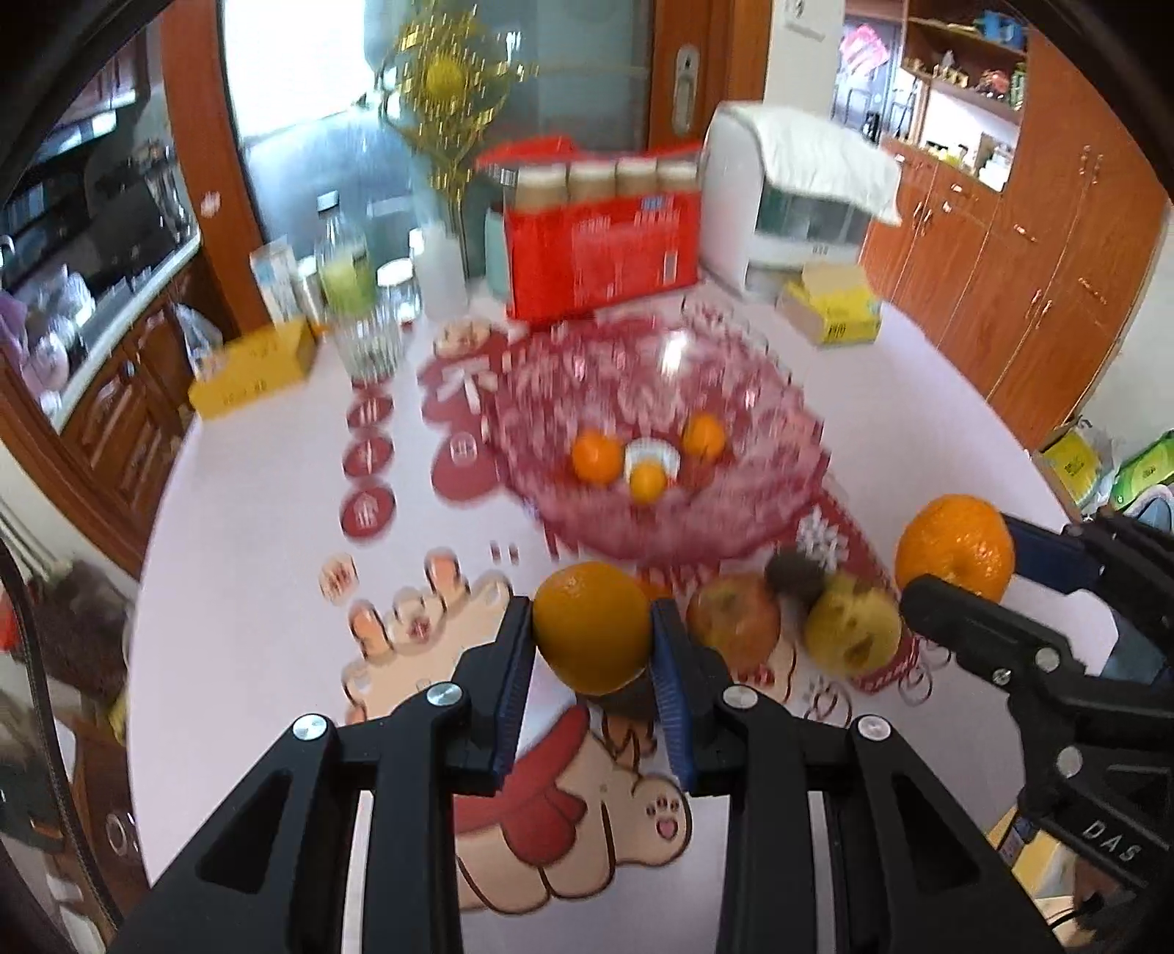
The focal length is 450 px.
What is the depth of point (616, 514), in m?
0.370
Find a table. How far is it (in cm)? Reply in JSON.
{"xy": [243, 602], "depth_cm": 30.9}
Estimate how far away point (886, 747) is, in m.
0.057
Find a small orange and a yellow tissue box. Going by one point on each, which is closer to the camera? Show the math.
Small orange: pixel (591, 626), depth ≈ 10.4 cm
Yellow tissue box: pixel (833, 309), depth ≈ 50.5 cm
Depths: 10.4 < 50.5
Closer: small orange
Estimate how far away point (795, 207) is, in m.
0.472
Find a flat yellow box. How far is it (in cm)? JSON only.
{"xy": [254, 364], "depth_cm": 44.1}
